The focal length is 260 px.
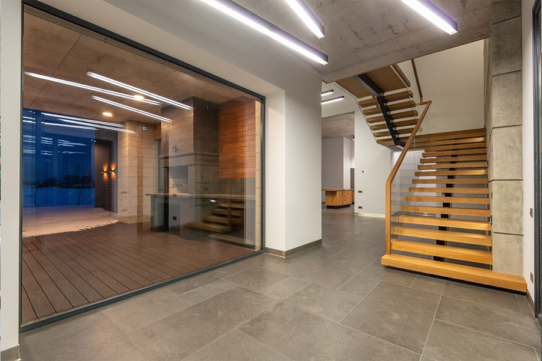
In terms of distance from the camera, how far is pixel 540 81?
224 cm

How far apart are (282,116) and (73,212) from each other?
9.89ft

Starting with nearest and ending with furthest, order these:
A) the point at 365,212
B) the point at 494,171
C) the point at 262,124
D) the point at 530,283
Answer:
the point at 530,283
the point at 494,171
the point at 262,124
the point at 365,212

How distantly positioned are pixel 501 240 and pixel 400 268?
1178mm

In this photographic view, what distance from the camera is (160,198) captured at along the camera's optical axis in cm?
301

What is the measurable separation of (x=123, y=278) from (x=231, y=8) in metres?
2.82

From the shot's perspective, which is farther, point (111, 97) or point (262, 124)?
point (262, 124)

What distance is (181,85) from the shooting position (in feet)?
10.6

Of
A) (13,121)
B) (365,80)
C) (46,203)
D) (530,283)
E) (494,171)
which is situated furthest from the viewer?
(365,80)

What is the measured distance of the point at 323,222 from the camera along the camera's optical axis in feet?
25.5

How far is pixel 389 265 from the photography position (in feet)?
11.6

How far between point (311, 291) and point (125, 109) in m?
2.77

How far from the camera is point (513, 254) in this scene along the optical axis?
2914 millimetres

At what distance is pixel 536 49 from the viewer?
234 cm

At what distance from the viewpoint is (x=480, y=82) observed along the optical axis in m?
7.31

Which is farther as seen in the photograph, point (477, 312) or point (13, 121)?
point (477, 312)

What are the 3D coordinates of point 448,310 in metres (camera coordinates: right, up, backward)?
(1.67, -1.22, -2.43)

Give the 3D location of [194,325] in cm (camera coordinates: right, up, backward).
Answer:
(-63, -120, -215)

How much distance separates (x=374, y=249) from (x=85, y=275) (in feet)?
13.8

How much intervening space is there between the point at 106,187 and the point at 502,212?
170 inches

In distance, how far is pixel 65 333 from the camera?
6.60 ft

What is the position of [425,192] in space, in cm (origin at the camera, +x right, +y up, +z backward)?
(293, -23, -491)

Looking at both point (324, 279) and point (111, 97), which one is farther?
point (324, 279)
